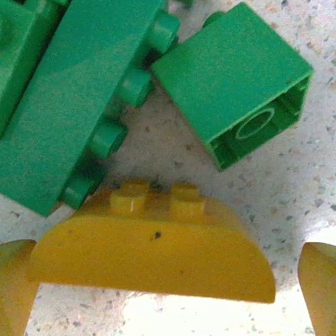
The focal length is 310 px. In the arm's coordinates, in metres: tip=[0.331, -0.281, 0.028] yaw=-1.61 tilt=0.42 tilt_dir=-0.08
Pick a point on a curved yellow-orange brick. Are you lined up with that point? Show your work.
Curved yellow-orange brick: at (148, 269)
Going straight down, the gripper lands at: (168, 258)
Offset right in the image ≈ -0.005 m
Offset up in the image ≈ 0.004 m
Image right, in the arm's axes = (cos(yaw), sin(yaw)) = (cos(-1.61), sin(-1.61)) = (-0.039, -0.999)
Image up, in the arm's axes = (-sin(yaw), cos(yaw)) = (0.999, -0.039)
Move = offset right * image right + offset up * image up = -0.005 * (-0.039, -0.999) + 0.004 * (0.999, -0.039) = (0.004, 0.005) m
Target = tip + move = (0.331, -0.281) + (0.004, 0.005) = (0.335, -0.276) m
Distance to move = sqrt(0.004^2 + 0.005^2) = 0.006 m
Lined up (within 0.02 m)? 0.006 < 0.02, so yes
